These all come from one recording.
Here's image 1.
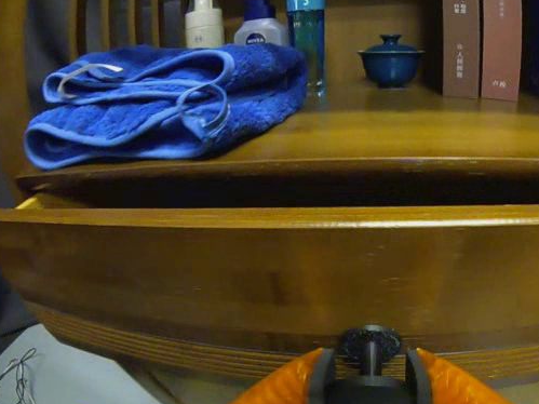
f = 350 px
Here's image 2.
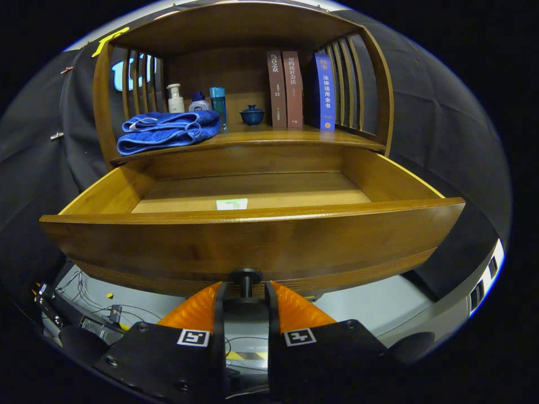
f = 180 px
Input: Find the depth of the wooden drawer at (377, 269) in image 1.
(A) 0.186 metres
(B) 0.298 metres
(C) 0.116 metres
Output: C
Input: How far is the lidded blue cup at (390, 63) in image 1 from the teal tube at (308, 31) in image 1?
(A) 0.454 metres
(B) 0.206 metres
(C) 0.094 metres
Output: C
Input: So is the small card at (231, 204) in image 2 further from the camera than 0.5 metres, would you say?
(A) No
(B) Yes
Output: A
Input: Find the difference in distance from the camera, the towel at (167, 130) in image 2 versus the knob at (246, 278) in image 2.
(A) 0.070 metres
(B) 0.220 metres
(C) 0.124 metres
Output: C
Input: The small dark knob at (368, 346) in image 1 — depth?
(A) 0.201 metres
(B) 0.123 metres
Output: B
